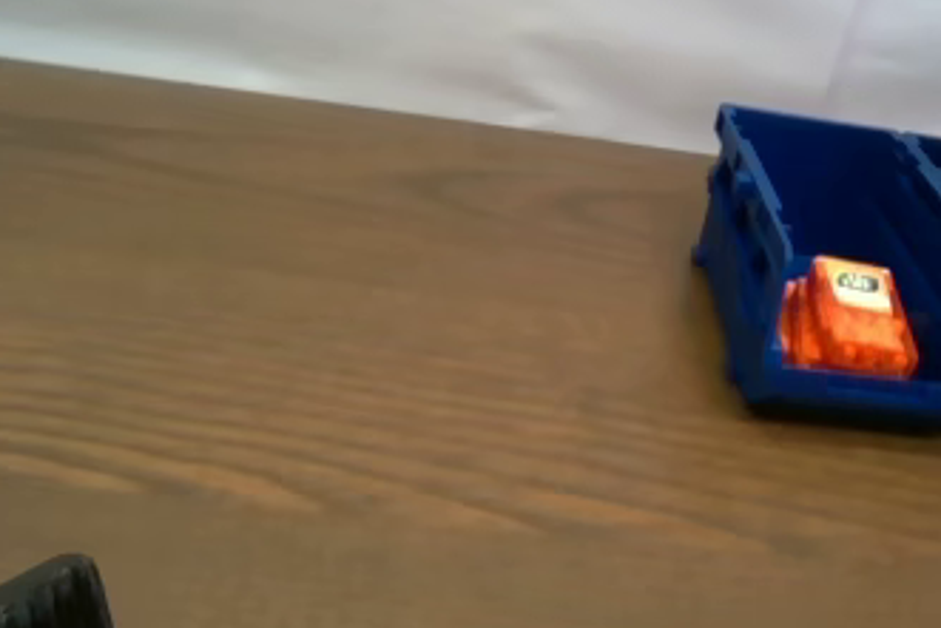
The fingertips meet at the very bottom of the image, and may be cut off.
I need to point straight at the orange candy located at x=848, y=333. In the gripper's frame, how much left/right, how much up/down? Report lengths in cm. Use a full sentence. The gripper should go 11.3 cm to the right and 11.7 cm down.
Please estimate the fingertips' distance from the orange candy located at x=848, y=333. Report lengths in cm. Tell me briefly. Roughly 31.6 cm.
